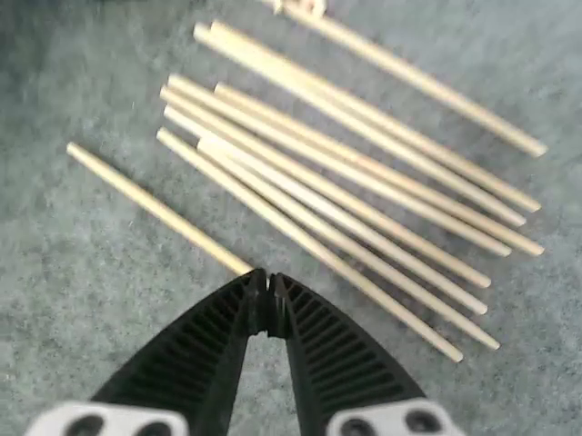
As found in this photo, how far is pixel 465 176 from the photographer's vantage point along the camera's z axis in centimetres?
22.7

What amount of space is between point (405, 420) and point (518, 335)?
201 millimetres

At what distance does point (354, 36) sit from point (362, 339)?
16.6cm

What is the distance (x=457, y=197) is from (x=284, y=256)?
10.1 centimetres

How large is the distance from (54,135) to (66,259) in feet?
0.187

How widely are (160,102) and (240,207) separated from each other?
2.48 inches

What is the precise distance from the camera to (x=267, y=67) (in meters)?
0.207

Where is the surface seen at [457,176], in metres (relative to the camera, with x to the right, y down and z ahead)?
(0.093, -0.020, 0.225)

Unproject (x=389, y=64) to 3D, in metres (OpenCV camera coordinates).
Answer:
(0.054, -0.078, 0.215)

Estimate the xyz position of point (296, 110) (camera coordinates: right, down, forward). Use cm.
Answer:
(0.5, -5.3, 21.1)

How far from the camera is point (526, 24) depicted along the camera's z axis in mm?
229

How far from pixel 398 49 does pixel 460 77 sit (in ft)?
0.124

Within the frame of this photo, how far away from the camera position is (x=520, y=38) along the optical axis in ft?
0.749

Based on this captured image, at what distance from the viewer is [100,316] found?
0.197 metres

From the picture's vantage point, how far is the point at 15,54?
0.184 m

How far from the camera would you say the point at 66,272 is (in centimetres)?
19.4

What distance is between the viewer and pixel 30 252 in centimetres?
19.0

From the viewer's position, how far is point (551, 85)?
23.3 centimetres
